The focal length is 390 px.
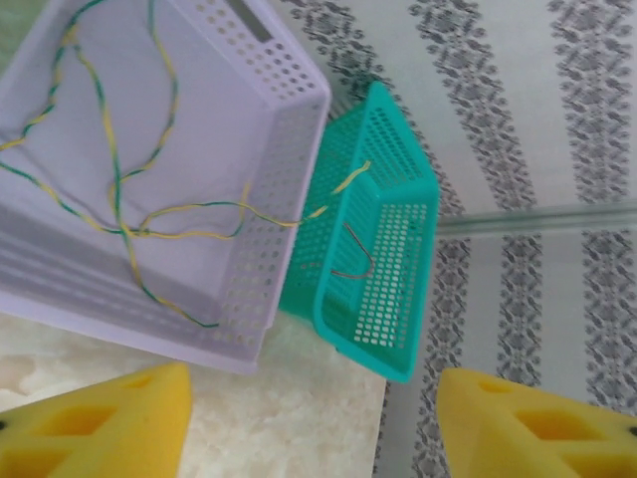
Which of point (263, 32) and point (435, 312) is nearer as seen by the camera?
point (263, 32)

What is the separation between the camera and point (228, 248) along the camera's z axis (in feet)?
1.416

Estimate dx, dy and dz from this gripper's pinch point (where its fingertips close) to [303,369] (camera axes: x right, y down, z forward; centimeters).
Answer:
(-1.3, 13.8, 43.6)

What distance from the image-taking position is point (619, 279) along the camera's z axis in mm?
650

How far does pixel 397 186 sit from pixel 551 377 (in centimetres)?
41.1

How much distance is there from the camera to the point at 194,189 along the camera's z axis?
1.314ft

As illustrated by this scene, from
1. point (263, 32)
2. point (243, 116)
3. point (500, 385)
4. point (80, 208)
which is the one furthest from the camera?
point (243, 116)

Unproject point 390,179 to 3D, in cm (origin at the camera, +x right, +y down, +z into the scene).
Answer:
(13.7, -10.8, 68.0)

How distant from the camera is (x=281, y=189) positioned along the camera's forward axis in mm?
434

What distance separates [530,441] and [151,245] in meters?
0.353

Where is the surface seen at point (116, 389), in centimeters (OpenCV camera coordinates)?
(-3.8, 2.9, 7.6)

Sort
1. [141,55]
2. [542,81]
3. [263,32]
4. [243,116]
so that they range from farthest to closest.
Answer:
[542,81] > [243,116] > [263,32] > [141,55]

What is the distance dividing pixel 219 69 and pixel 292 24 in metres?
0.139

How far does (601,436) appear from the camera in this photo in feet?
0.203

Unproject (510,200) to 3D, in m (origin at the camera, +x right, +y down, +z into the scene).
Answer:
(0.381, -0.080, 0.749)

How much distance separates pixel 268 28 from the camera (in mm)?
401

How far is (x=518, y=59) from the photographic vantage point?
0.481 m

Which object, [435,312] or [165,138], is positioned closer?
[165,138]

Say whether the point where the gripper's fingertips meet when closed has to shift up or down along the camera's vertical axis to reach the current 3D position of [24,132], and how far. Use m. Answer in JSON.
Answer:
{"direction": "up", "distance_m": 0.114}

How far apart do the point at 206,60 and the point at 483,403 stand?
1.442ft

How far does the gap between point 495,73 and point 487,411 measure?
21.39 inches

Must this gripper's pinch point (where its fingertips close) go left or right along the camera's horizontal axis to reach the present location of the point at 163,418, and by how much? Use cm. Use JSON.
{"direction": "left", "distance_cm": 3.1}

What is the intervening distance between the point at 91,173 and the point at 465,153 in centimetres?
56.4

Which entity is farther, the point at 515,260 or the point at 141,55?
the point at 515,260

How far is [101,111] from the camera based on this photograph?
0.328 meters

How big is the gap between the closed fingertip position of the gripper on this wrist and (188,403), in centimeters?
3.1

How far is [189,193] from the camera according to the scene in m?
0.396
